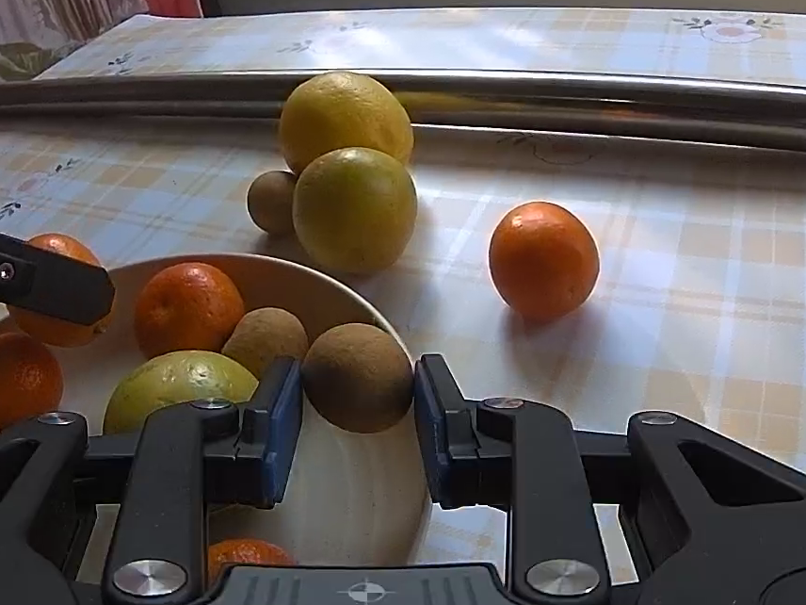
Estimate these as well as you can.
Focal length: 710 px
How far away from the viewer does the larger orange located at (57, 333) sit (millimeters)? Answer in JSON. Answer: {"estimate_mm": 207}
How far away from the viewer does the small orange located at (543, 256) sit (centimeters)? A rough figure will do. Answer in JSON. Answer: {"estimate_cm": 22}
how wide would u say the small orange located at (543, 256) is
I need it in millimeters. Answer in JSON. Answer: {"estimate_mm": 38}
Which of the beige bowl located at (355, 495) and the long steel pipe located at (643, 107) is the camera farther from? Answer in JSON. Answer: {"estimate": "long steel pipe"}
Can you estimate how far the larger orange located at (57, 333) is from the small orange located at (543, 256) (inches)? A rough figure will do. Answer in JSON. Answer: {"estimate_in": 6}
